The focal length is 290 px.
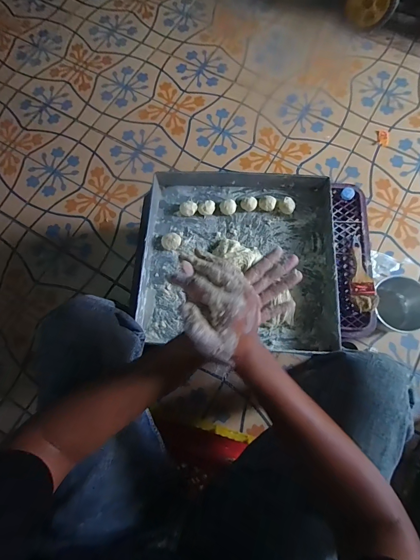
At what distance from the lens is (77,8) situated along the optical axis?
1.43 meters

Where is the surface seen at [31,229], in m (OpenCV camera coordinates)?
(-0.701, -0.199, 1.135)

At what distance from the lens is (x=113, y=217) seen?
1.12 m

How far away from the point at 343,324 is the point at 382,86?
115.2cm

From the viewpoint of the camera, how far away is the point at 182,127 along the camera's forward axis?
1.21 meters

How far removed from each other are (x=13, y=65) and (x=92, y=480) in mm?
1734

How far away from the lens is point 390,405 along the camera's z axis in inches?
15.61

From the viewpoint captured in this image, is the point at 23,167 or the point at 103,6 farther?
the point at 103,6

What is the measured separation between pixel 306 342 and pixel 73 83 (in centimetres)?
145.7

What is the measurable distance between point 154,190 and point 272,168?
1.897 feet

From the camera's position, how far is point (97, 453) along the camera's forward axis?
43.8cm

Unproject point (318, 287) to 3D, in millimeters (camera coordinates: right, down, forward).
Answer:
(267, 18, 711)

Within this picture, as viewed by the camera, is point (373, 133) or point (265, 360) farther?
point (373, 133)

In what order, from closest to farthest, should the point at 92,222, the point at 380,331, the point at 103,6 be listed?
the point at 380,331, the point at 92,222, the point at 103,6

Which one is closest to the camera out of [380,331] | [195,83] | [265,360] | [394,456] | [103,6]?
[265,360]

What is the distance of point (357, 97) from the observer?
1205 millimetres

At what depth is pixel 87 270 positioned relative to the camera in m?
1.08

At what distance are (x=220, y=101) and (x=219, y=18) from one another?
515 mm

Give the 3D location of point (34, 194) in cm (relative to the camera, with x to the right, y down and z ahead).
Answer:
(-70.6, -34.3, 116.7)

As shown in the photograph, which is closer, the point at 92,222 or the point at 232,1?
the point at 92,222

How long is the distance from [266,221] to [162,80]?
955 mm

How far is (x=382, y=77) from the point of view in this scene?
1247 mm

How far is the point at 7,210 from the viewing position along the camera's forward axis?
1.15 m
